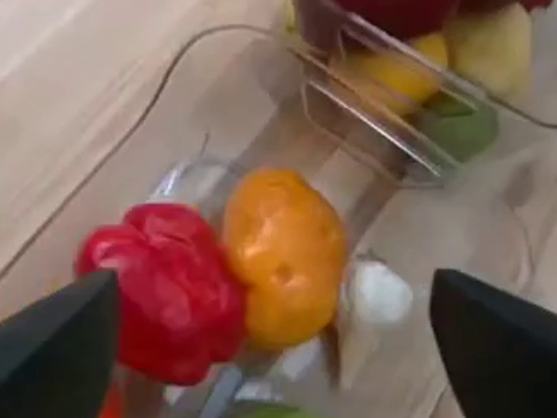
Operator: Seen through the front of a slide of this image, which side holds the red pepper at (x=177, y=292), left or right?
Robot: left
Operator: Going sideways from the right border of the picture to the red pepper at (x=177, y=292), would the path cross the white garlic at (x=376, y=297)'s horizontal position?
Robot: yes
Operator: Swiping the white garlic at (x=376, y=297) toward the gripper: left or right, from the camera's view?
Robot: left
